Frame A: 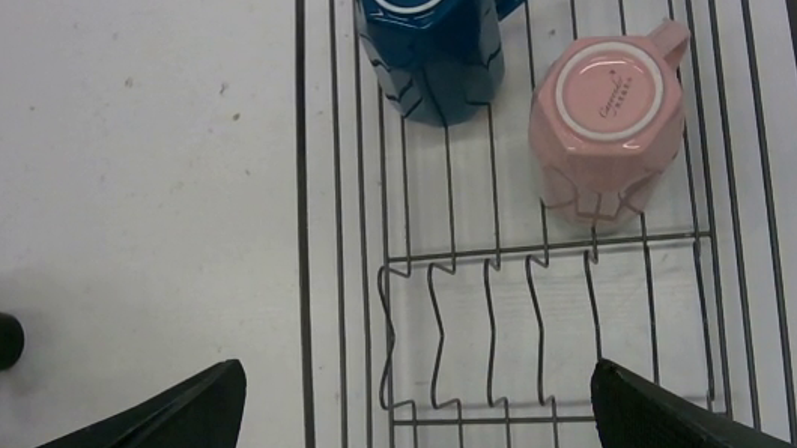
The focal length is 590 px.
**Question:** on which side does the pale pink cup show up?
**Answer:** right

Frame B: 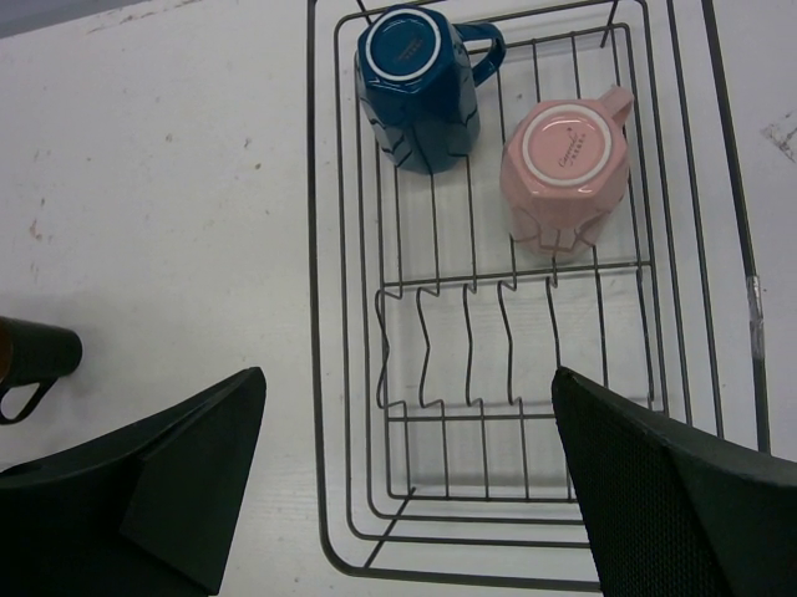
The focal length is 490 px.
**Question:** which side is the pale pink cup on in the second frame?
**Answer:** right

